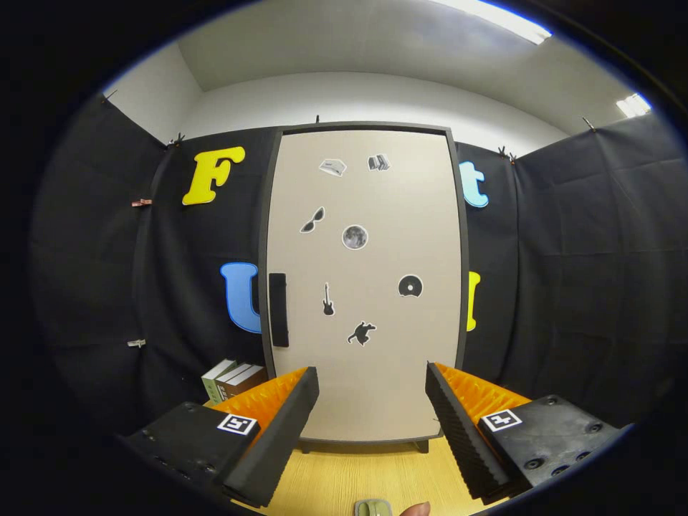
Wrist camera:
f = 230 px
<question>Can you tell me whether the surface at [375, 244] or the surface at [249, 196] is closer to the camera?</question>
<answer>the surface at [375, 244]</answer>
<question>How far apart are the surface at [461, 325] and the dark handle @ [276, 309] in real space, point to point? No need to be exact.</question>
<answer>33 cm</answer>
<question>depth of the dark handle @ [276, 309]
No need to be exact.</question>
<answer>39 cm</answer>
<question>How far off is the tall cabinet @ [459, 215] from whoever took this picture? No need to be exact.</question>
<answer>39 cm</answer>
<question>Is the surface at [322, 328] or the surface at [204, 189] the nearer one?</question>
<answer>the surface at [322, 328]</answer>
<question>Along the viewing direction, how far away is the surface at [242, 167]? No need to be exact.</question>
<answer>91 cm</answer>
